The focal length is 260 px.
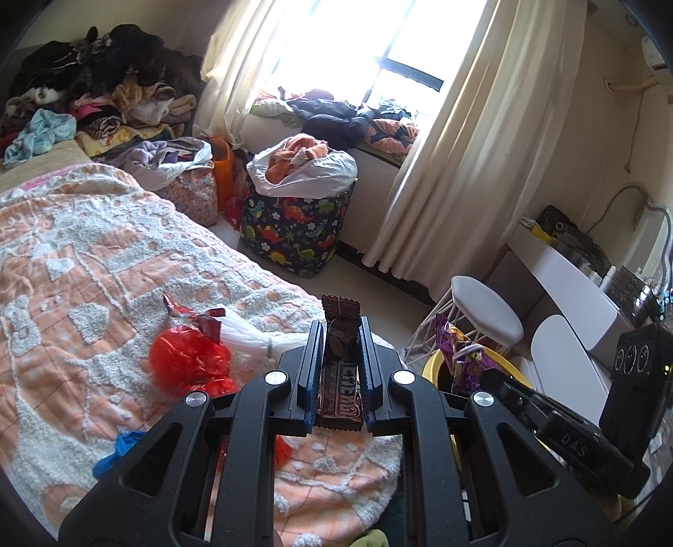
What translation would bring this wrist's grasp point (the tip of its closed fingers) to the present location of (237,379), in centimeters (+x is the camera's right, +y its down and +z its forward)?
(-9.5, 7.1, 8.8)

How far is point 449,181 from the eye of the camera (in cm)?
111.7

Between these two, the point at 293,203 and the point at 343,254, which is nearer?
the point at 293,203

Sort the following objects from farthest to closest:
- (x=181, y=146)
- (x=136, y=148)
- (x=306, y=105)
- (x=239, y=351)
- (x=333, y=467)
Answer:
(x=306, y=105), (x=181, y=146), (x=136, y=148), (x=239, y=351), (x=333, y=467)

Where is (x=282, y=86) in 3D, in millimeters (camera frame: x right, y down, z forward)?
(-414, -1411, 1617)

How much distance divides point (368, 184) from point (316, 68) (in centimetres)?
138.0

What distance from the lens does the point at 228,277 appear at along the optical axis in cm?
32.6

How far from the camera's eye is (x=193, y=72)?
44.93 inches

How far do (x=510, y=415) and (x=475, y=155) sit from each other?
51.92 inches

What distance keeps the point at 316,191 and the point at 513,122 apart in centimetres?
104.1

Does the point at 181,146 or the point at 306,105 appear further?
the point at 306,105

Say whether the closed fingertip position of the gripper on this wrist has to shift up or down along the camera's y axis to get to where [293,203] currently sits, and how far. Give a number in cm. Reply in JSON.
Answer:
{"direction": "up", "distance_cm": 30.7}

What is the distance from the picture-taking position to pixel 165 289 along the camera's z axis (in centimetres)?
25.8

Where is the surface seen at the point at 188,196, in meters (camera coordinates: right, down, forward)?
(-0.724, -0.351, 1.085)

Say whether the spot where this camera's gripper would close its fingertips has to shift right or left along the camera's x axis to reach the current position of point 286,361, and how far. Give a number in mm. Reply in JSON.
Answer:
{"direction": "left", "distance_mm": 18}

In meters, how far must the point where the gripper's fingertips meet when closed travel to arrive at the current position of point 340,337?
0.022

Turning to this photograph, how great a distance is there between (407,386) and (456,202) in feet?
4.289

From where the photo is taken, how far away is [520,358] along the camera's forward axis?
68.6 centimetres

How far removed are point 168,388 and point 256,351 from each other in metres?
0.095

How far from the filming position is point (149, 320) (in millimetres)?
224

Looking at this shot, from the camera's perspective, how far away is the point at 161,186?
3.061 feet

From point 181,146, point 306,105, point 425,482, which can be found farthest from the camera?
point 306,105

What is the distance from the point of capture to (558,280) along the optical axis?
651 mm

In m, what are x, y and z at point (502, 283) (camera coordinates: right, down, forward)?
(0.953, 0.090, 1.265)

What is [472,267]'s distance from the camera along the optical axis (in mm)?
1249

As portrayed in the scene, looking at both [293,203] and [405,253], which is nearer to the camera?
[293,203]

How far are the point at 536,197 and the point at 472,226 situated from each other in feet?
1.450
